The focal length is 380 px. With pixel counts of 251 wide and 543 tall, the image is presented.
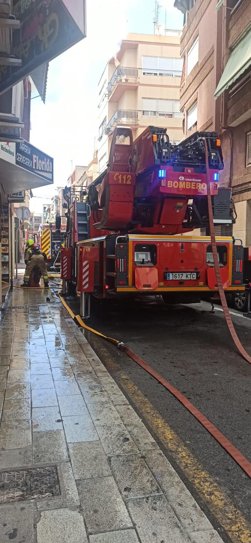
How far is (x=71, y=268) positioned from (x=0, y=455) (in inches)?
337

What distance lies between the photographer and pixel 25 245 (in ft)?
182

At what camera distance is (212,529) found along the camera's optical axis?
2041mm

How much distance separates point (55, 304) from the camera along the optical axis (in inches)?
391

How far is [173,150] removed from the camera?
6.73m

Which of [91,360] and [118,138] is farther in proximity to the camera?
[118,138]

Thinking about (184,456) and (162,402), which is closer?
(184,456)

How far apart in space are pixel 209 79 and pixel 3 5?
1616 centimetres

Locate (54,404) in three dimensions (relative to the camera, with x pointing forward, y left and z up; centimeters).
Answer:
(352, 66, -123)

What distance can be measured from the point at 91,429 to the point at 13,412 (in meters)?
0.78

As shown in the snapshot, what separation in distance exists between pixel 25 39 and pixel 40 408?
3.55 meters

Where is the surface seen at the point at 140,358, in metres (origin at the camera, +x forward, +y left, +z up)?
(5.18, -0.20, -1.19)

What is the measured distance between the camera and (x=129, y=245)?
22.0 ft

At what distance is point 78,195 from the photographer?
11000 mm

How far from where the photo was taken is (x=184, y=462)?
2762 mm

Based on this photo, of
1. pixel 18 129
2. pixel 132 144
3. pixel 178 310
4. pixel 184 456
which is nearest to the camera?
pixel 184 456

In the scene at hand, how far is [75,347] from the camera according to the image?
546 cm

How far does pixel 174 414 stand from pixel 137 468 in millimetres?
1091

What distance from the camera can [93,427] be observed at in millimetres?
3080

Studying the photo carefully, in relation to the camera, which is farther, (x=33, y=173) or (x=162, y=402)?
(x=33, y=173)

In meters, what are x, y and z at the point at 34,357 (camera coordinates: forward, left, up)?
(4.98, 1.19, -1.14)

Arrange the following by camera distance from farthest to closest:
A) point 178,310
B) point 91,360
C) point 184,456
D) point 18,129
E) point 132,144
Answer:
point 178,310
point 132,144
point 18,129
point 91,360
point 184,456

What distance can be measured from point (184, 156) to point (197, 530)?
18.9ft
